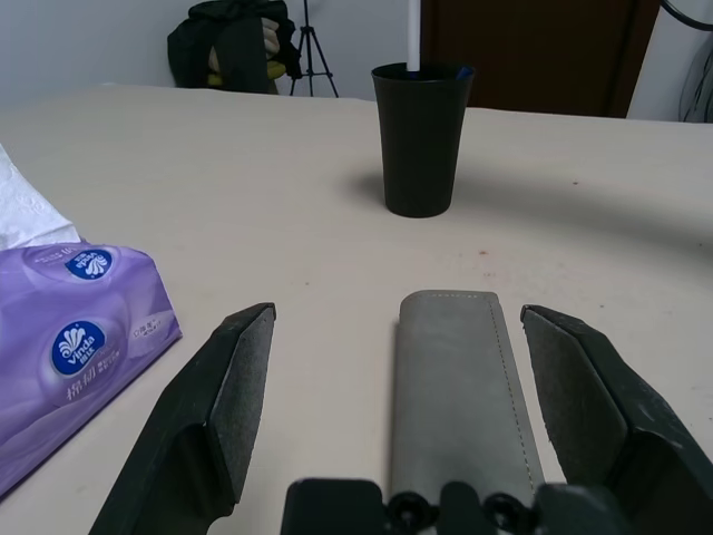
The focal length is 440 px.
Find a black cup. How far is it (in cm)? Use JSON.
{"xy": [421, 105], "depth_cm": 32.1}
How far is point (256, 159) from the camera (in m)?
0.526
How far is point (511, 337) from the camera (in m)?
0.256
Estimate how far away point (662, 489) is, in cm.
6.8
